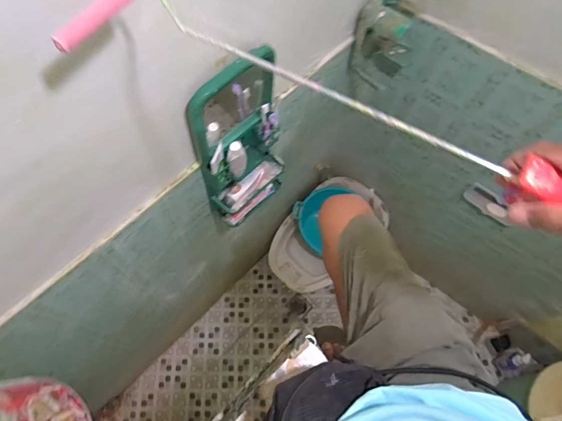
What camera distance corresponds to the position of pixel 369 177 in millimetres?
2164

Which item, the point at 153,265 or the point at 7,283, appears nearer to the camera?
the point at 7,283

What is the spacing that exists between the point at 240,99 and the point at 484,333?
2035 mm

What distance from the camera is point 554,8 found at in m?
1.059

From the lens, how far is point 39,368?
0.966 metres

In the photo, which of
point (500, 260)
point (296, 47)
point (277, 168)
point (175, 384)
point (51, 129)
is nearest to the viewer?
point (51, 129)

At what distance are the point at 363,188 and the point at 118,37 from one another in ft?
5.751

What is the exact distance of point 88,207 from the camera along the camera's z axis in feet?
2.401

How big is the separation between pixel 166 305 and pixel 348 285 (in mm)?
1183

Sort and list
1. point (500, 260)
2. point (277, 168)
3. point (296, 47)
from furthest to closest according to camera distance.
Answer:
point (500, 260)
point (277, 168)
point (296, 47)

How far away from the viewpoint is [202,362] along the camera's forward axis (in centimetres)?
214.9

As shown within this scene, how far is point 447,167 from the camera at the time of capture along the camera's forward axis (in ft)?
5.737

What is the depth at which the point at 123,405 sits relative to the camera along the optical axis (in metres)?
2.007

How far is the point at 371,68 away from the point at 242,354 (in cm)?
168.9

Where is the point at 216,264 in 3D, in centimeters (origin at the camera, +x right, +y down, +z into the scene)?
(-31.6, 26.2, 174.2)

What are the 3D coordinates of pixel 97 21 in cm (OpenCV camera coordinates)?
(-20.7, -21.3, 39.0)

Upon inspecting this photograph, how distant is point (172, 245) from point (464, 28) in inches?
46.42

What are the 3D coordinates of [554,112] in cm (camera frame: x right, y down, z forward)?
(83.5, -30.2, 121.6)

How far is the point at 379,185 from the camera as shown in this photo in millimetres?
2126

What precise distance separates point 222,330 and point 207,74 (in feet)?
5.888

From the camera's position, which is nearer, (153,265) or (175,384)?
(153,265)

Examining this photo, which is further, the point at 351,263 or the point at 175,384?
the point at 175,384

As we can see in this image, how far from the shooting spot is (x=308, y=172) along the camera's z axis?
1923 millimetres
